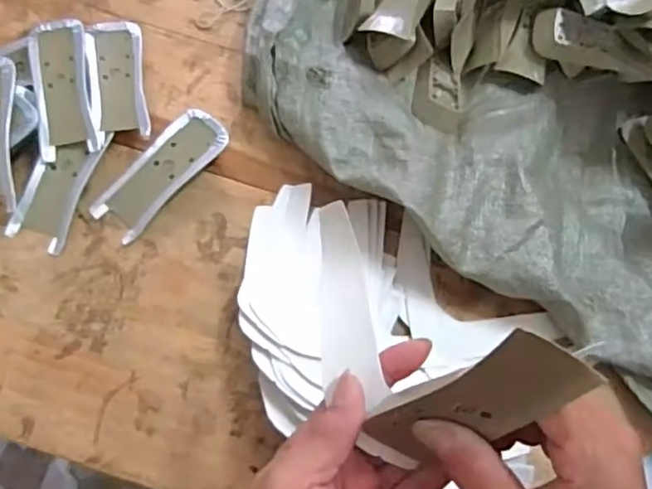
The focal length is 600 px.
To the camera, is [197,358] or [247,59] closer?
[197,358]

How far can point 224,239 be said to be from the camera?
0.469 meters

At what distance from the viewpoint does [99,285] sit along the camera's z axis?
1.467 feet

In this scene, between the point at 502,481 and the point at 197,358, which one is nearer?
the point at 502,481

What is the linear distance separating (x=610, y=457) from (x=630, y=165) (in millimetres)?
362

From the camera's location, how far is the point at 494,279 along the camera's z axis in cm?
43.6

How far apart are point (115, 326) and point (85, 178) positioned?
0.122 m

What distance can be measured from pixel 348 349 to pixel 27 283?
0.279 m

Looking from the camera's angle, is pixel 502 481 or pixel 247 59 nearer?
pixel 502 481

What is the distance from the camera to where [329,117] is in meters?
0.471

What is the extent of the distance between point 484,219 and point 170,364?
0.255 m

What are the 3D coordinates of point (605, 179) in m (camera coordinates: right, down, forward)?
(0.237, -0.055, 0.506)

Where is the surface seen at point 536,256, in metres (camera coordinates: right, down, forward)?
(0.155, 0.009, 0.438)

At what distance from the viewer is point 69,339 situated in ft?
1.411

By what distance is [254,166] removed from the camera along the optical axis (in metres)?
0.494

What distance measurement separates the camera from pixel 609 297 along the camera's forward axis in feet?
1.503

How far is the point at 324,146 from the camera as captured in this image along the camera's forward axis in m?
0.463

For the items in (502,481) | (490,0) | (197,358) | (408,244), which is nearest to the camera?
(502,481)

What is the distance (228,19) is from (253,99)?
0.337ft

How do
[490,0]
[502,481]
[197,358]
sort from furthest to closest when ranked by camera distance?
1. [490,0]
2. [197,358]
3. [502,481]

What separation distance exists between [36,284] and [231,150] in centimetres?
18.3

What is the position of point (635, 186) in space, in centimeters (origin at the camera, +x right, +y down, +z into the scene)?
(26.4, -5.0, 50.7)

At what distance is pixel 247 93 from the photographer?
49.6cm
